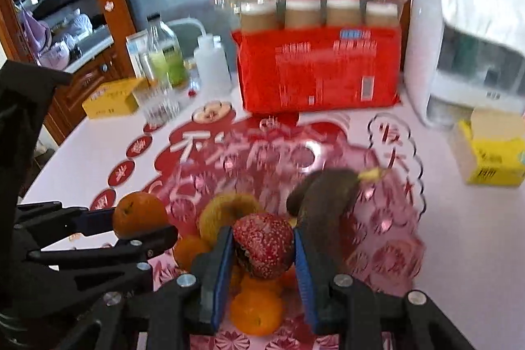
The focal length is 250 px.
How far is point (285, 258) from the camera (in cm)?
10.9
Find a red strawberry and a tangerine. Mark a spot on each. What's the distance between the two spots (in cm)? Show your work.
Red strawberry: at (263, 248), depth ≈ 10.8 cm
Tangerine: at (138, 213), depth ≈ 16.3 cm
Offset across the image ≈ 9.0 cm
Depth offset = 16.3 − 10.8 = 5.5 cm
Distance = √(offset across the image² + depth offset²) = √(9.0² + 5.5²) = 10.5 cm
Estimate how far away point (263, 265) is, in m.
0.107
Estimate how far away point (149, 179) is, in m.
0.368
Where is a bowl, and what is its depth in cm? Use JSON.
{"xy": [385, 238], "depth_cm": 21.6}
